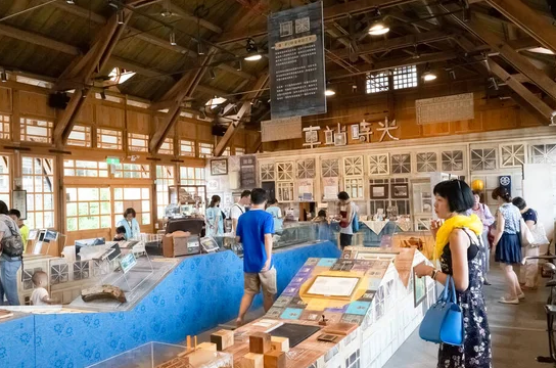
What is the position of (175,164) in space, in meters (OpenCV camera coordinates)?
(-3.15, -0.61, 13.45)

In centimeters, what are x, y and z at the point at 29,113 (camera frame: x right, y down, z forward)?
(-545, -153, 963)

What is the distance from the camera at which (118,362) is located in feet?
5.94

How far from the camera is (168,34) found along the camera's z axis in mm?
11185

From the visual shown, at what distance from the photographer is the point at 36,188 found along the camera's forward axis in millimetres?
9645

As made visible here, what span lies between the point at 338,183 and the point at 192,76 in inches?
202

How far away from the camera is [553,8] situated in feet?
16.1

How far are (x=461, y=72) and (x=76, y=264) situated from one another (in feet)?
39.1

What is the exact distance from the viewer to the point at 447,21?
1038 cm

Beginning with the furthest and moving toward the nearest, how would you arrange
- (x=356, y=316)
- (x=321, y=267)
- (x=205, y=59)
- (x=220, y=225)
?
(x=205, y=59) → (x=220, y=225) → (x=321, y=267) → (x=356, y=316)

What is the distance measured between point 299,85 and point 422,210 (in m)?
7.50

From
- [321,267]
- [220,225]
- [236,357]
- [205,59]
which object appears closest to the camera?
[236,357]

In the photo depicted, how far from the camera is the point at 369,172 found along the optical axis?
40.6ft

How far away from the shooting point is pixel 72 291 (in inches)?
222

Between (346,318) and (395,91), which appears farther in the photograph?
(395,91)

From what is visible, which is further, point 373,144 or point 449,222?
point 373,144

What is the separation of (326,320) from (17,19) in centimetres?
891

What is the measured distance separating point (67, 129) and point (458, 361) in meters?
9.91

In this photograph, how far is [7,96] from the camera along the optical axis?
30.4 ft

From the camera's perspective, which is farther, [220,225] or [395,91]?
[395,91]

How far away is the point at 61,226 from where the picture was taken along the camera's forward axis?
10030mm

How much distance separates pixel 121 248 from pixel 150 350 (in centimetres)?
267

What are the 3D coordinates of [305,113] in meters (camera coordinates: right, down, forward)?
(0.32, -0.83, 5.22)
